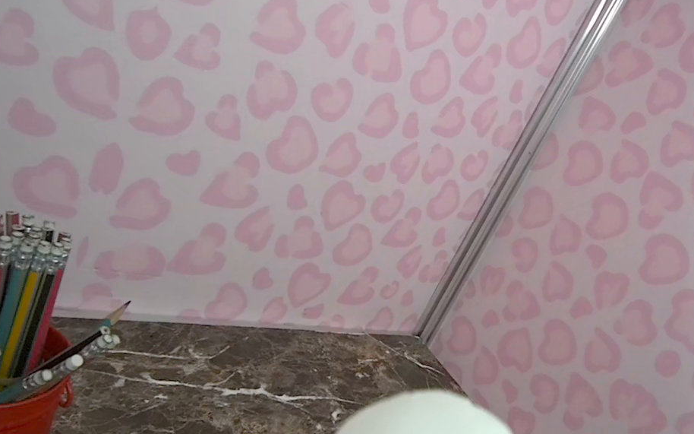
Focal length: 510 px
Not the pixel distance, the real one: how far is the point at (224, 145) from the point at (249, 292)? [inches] I get 8.3 inches.
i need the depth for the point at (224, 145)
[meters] The camera is 0.645 meters from the point at (224, 145).
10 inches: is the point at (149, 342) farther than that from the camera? yes
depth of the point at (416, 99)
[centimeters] It's 74.9 centimeters away.
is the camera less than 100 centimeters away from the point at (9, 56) yes
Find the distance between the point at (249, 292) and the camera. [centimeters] Roughly 75.3 centimeters.
